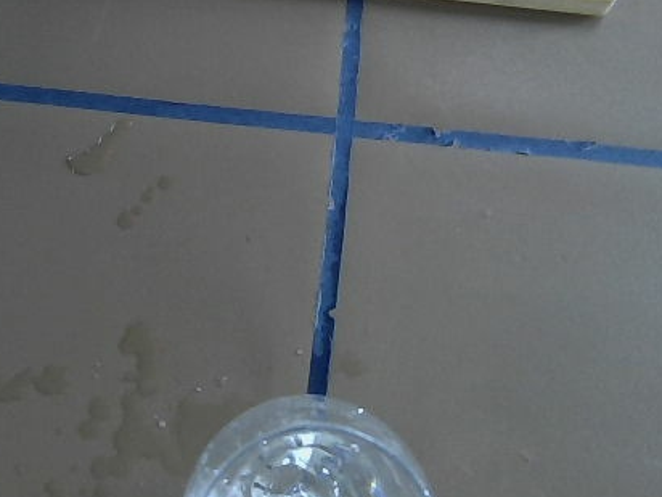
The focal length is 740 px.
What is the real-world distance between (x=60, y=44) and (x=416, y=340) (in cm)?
25.8

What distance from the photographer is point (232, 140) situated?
0.406 meters

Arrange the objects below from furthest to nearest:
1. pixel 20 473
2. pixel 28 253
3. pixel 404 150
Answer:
pixel 404 150 > pixel 28 253 > pixel 20 473

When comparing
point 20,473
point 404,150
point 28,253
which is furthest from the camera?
point 404,150

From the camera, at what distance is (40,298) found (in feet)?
1.246

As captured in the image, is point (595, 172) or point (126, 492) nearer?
point (126, 492)

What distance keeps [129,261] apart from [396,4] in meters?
0.210

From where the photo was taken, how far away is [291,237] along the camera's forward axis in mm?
397

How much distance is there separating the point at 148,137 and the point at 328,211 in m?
0.107

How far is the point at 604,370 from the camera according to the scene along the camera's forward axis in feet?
1.295

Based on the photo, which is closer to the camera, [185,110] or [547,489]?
[547,489]

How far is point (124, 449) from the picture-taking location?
367 millimetres

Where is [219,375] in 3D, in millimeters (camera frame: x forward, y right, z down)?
(378, -57, 65)

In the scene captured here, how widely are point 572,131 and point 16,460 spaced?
0.342 m

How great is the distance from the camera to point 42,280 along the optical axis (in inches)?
15.04

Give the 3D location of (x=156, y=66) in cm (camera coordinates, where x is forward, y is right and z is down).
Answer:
(41.2, -9.8, -10.3)

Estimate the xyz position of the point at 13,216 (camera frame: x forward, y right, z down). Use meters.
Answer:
(0.388, -0.171, -0.017)

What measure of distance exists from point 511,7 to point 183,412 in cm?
29.0

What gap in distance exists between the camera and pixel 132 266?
387 mm

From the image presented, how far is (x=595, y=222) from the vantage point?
1.349 ft

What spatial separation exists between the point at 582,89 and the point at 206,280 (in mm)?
233

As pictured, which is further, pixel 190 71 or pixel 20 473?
pixel 190 71

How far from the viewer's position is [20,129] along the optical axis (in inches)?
15.70
